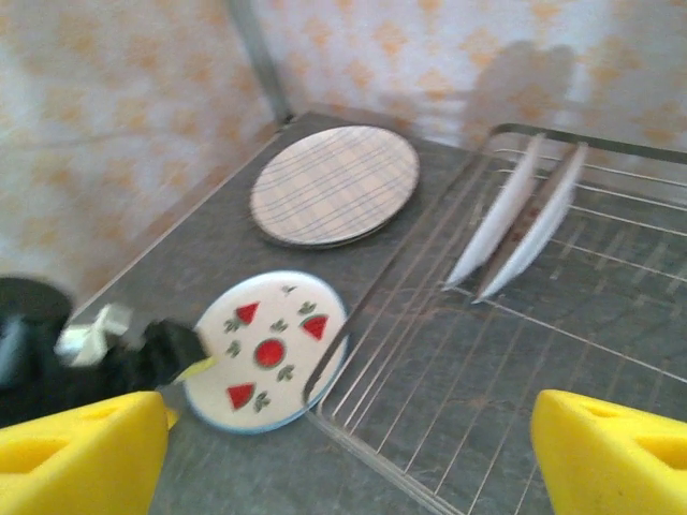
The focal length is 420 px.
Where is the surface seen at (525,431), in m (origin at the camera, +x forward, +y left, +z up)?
(0.386, -0.164, -0.165)

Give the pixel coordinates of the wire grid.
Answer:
(537,354)

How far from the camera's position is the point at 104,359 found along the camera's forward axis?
1.254 ft

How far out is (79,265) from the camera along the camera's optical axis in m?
0.684

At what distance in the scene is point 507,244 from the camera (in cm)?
37.1

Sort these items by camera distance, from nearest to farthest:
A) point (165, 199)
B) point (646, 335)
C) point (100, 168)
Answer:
point (646, 335), point (100, 168), point (165, 199)

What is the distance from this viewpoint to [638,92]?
1.463ft

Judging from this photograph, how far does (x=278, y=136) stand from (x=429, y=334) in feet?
1.660

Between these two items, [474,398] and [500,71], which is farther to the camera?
[500,71]

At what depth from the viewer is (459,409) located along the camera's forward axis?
412 millimetres

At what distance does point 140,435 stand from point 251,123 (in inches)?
32.61

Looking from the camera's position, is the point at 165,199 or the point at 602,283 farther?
the point at 165,199

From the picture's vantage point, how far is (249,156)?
0.864m

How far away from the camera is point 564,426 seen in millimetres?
81

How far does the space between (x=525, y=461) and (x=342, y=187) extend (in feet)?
1.363

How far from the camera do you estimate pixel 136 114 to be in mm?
665

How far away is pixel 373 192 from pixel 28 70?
1.573 feet

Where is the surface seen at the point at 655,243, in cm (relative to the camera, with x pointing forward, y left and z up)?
(47.2, -35.0, 1.2)
